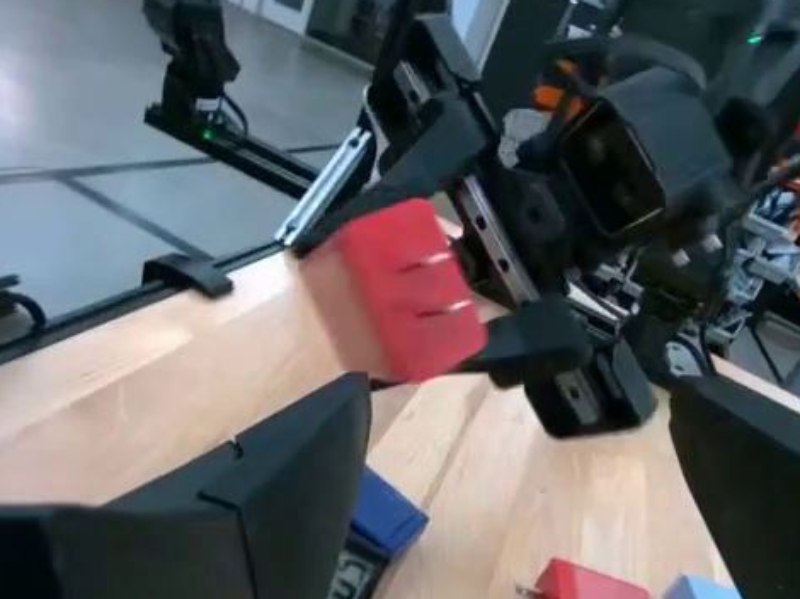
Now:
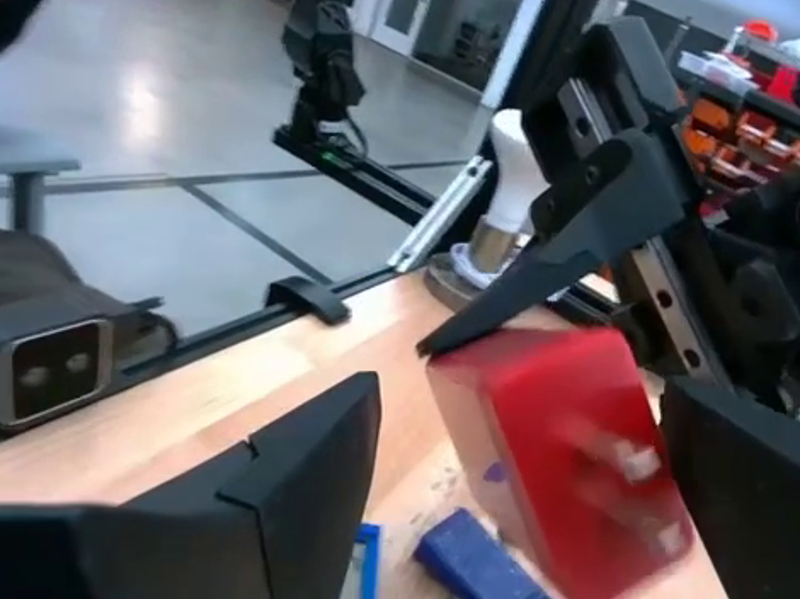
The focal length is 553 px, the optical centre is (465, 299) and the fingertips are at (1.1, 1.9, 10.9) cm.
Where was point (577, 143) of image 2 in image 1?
[411, 110]
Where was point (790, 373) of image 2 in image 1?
[569, 269]
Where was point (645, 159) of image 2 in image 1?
[455, 114]
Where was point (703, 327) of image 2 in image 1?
[509, 240]
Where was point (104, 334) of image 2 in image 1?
out of view
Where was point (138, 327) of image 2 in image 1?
out of view
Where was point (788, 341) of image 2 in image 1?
[559, 237]
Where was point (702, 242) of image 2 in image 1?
[503, 178]
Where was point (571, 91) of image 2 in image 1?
[402, 70]
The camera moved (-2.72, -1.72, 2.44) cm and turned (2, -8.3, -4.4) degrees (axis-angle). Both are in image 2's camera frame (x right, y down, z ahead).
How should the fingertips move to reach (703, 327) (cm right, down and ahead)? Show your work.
Match in image 1: (509, 240)
Lens distortion: small
Without the rotation = (509, 240) rotated by (-2, 8.3, 4.4) degrees = (595, 265)
Disparity in x = 595 − 703 = -108 px
Pixels from centre = 595 − 465 = 130 px
Depth = (focal length × move right − pixels from centre × move ahead) / disparity = (553 × (-2.72) − 130 × 2.44) / (-108) = (-1504.16 − 317.2) / (-108) = -1821.36 / (-108) = 16.9 cm
Right of the camera = (x − centre x) × depth / focal length = (703 − 465) × 16.9 / 553 = 7.3 cm
Down from the camera = (y − centre y) × depth / focal length = (327 − 299) × 16.9 / 553 = 0.9 cm
Offset = (right, down, depth) − fingertips = (7.3, 0.9, 16.9) − (1.1, 1.9, 10.9) = (6.2, -1.0, 6.0) cm
Is that point where the fingertips would close? no
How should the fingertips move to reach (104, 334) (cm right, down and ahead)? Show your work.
Match in image 1: out of view, so can't triangulate
Depth ≈ 25.2 cm
Right of the camera = (x − centre x) × depth / focal length = (104 − 465) × 25.2 / 553 = -16.5 cm
Down from the camera = (y − centre y) × depth / focal length = (334 − 299) × 25.2 / 553 = 1.6 cm
Offset = (right, down, depth) − fingertips = (-16.5, 1.6, 25.2) − (1.1, 1.9, 10.9) = (-17.6, -0.3, 14.3) cm
Is that point where the fingertips would close? no
